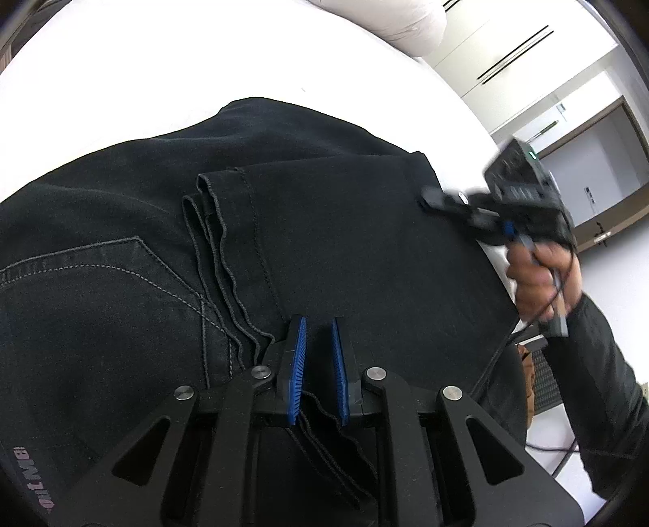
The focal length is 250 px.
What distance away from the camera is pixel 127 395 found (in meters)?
0.067

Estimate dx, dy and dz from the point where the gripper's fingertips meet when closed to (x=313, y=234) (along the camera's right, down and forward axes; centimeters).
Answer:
(-0.3, -5.0, 0.7)

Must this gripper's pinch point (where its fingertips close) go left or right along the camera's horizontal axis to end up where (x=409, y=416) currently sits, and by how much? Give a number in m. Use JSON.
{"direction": "right", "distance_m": 0.024}

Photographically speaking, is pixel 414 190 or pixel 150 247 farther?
pixel 414 190

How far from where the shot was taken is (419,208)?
0.663 ft

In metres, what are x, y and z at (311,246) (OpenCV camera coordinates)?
(-0.004, -0.009, 0.135)

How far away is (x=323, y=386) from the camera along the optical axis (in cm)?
10.9

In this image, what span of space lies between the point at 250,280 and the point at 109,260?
0.069 meters

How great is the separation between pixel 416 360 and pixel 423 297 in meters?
0.046

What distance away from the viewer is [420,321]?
159 millimetres

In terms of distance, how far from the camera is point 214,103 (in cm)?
17.3

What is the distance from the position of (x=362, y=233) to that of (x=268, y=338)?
8.7cm

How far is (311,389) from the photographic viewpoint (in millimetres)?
107

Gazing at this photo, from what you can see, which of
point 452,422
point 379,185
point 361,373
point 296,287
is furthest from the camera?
point 379,185

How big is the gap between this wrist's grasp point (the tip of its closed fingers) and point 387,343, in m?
0.043

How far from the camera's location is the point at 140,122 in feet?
0.433

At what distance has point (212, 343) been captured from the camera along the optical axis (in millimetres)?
97

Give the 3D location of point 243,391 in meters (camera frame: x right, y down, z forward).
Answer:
(-0.021, 0.036, 0.063)

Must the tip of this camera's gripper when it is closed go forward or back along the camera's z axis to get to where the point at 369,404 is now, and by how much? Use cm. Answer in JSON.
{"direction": "back", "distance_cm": 6.6}

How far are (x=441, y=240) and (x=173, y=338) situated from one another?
21.0 centimetres

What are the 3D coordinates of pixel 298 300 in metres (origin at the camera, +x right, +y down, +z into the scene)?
(-0.010, 0.018, 0.121)

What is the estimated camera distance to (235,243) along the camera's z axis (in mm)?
114

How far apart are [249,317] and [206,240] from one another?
0.042m

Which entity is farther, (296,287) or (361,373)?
(296,287)

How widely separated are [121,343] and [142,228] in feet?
0.174

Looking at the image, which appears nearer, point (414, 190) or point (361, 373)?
point (361, 373)

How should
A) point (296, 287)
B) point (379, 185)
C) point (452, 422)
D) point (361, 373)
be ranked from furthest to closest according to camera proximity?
point (379, 185)
point (296, 287)
point (361, 373)
point (452, 422)
